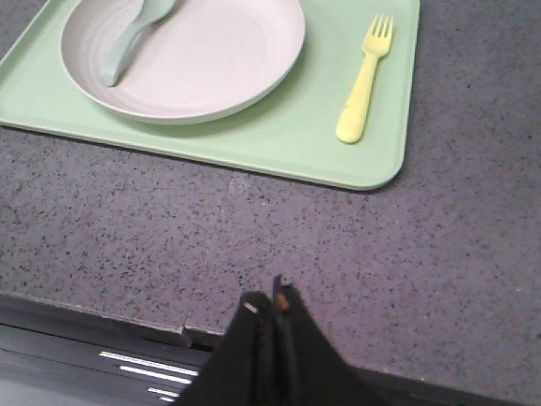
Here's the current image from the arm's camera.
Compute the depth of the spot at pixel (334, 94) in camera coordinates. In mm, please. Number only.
414

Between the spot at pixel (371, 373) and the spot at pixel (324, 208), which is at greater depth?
spot at pixel (324, 208)

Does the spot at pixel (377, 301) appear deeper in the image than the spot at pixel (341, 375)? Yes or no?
yes

